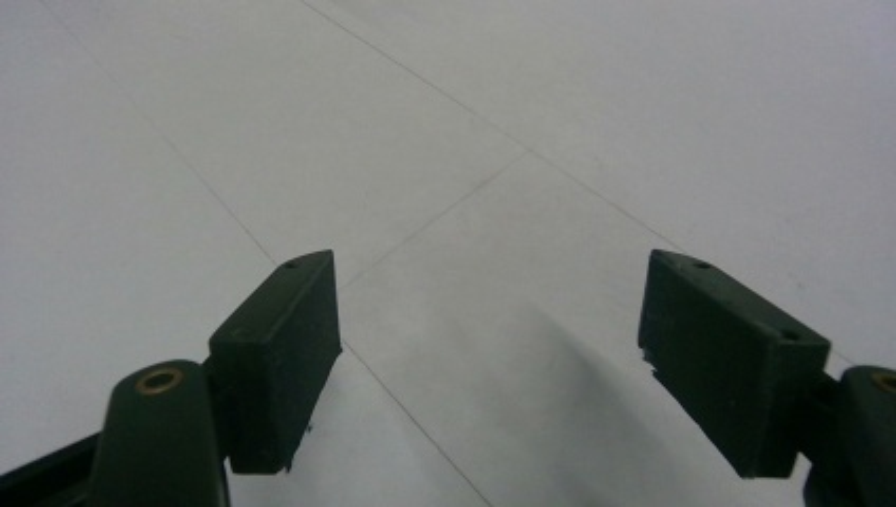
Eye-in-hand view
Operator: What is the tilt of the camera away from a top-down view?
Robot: 34°.
